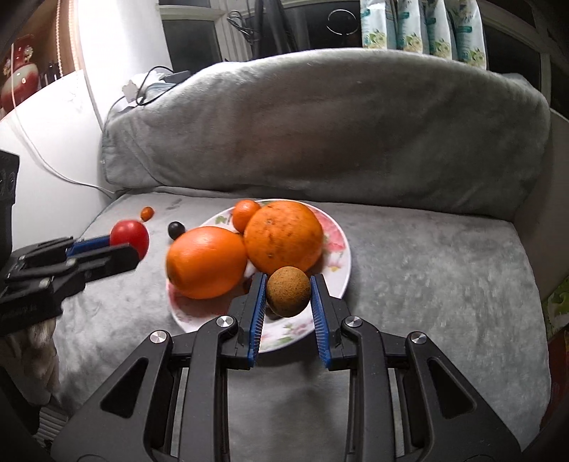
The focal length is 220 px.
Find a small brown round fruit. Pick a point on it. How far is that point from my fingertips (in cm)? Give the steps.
Where the fingertips would meet: pixel (287, 284), depth ≈ 12.9 cm
Small brown round fruit: pixel (288, 290), depth ≈ 10.6 cm
Ahead = object depth − fingertip depth = 10.6 − 12.9 = -2.3 cm
Right of the fingertips ≈ 0.0 cm
Down from the fingertips ≈ -0.3 cm
Distance = √(ahead² + right² + down²) = √((-2.3)² + 0.0² + (-0.3)²) = 2.3 cm
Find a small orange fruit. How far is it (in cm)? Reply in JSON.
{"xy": [245, 213], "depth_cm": 22.6}
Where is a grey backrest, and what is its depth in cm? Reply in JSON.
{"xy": [320, 124], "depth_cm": 22.6}
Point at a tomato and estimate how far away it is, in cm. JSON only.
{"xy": [129, 235], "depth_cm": 12.1}
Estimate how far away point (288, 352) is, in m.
0.153
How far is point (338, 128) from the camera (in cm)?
22.3
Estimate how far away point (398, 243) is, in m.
0.216
